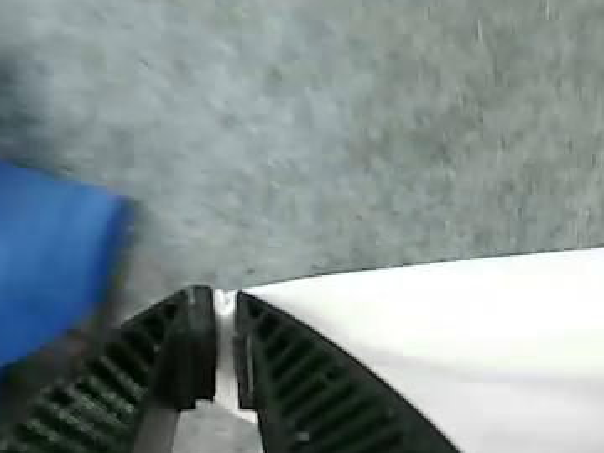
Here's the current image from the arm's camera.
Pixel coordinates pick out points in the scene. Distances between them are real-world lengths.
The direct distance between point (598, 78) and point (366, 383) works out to 139 millimeters.
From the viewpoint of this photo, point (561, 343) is 183 millimeters away.
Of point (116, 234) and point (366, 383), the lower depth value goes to point (366, 383).
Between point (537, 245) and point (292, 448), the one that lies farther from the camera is point (537, 245).
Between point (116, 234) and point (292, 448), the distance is 106 millimeters.
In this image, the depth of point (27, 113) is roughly 207 millimeters.
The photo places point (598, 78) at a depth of 210 millimeters.
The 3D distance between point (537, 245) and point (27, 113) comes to 147 millimeters.
